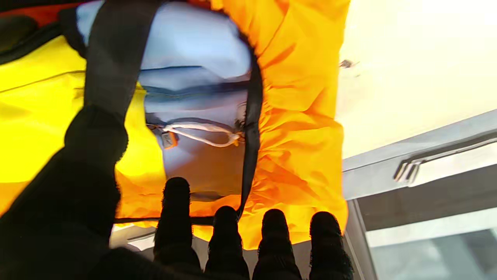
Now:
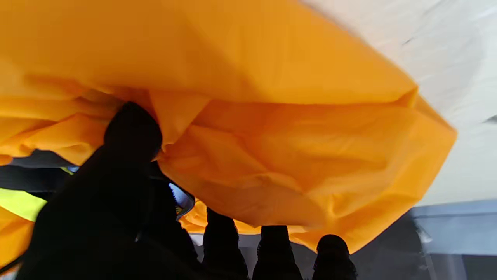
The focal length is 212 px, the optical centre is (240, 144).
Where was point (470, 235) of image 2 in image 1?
[366, 182]
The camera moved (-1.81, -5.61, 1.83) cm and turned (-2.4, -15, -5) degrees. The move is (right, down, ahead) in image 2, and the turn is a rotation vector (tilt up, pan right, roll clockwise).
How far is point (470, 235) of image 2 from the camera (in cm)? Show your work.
Same point in image 1: (366, 182)
Lens distortion: too large to triangulate
Depth ≈ 31.8 cm
